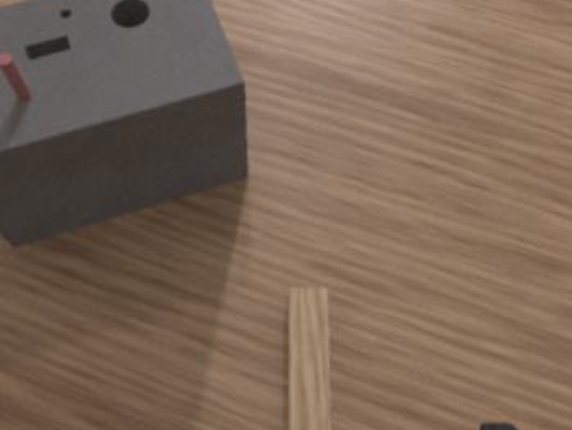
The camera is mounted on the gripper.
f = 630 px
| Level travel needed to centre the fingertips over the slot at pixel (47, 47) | 16.7 cm |
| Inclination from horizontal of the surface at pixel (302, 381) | 0° |
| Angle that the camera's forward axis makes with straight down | 26° |
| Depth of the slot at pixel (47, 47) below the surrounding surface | 0.7 cm |
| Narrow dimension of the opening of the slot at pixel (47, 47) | 0.7 cm |
